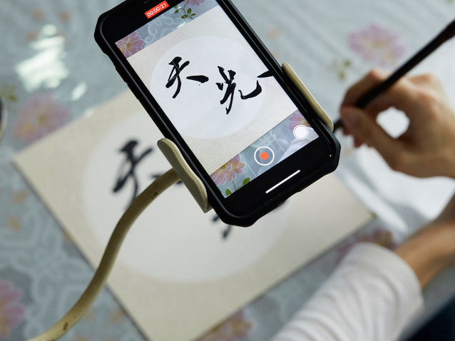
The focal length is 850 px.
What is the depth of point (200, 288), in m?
0.778
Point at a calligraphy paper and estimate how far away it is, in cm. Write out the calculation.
Position in the image: (175, 230)
Opposite edges: (13, 159), (288, 273)
Size in the image = √((288 - 13)² + (273 - 159)²) = 298 px
True size ≈ 27.9 cm
Distance = focal length · true size / size in the image = 850 · 27.9 / 298 = 79.6 cm
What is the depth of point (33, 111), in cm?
85.1
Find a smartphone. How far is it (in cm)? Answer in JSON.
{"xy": [217, 94], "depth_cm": 55.7}
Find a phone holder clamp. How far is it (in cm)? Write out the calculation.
Position in the image: (187, 169)
Opposite edges: (178, 176), (311, 93)
Size in the image = √((311 - 178)² + (176 - 93)²) = 157 px
True size ≈ 9.7 cm
Distance = focal length · true size / size in the image = 850 · 9.7 / 157 = 52.5 cm
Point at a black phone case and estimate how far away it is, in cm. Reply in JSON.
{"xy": [173, 135], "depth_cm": 54.4}
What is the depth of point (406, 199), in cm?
82.9
